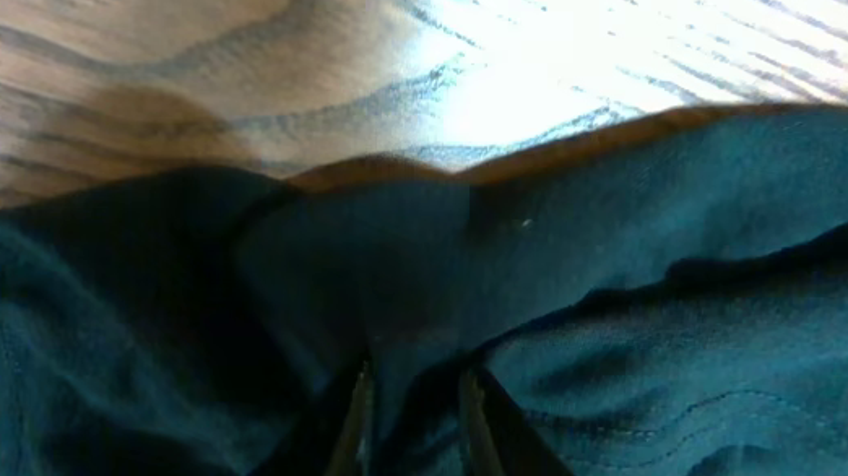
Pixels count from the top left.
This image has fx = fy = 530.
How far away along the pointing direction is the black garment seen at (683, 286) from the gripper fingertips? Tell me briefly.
Approx. 2.1 cm.
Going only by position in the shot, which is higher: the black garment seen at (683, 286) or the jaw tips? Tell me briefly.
The black garment seen at (683, 286) is higher in the shot.
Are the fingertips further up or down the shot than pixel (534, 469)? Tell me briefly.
In the shot, the fingertips appear further up.
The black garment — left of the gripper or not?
no
